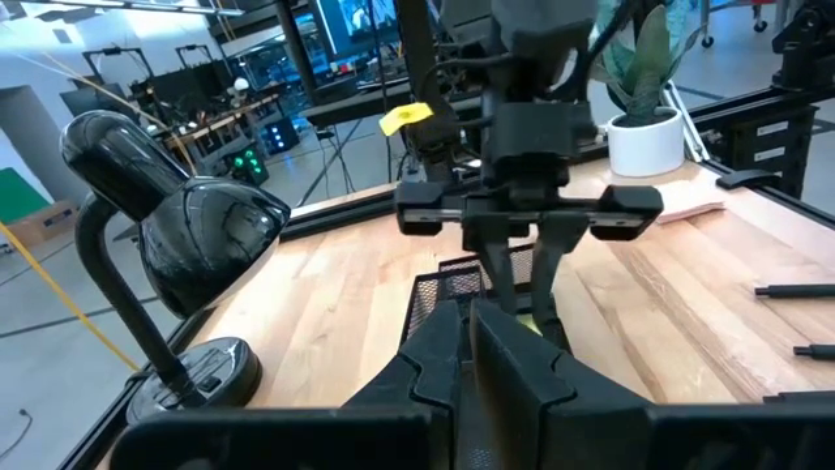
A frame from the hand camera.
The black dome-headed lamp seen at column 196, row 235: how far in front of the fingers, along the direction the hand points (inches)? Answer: 8.3 inches
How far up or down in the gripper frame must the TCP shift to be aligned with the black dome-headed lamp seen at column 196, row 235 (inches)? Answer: down: 2.1 inches
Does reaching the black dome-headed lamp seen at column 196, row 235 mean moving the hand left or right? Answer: left
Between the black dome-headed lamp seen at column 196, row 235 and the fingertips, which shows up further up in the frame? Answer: the black dome-headed lamp seen at column 196, row 235
